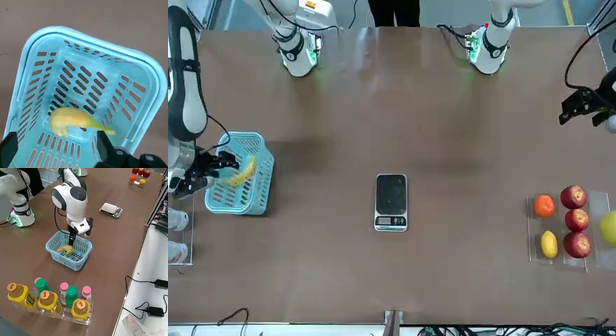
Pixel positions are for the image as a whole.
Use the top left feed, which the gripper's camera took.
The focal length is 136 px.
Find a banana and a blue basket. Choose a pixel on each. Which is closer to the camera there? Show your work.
Banana: pixel (74, 119), depth ≈ 28.3 cm
Blue basket: pixel (41, 38), depth ≈ 18.1 cm
Comparison: 18.1 < 28.3
Closer to the camera: blue basket
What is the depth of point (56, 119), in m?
0.30
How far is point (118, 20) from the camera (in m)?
0.30
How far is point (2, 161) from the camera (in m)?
0.11
